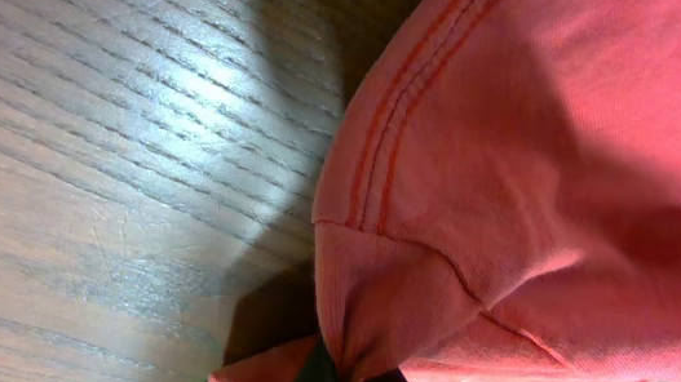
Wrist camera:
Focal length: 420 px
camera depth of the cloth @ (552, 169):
121 mm
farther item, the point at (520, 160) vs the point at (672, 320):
the point at (672, 320)
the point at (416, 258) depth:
113 mm
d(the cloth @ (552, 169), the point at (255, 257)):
96 mm
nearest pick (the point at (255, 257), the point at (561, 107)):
the point at (561, 107)
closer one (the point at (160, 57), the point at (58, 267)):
the point at (160, 57)
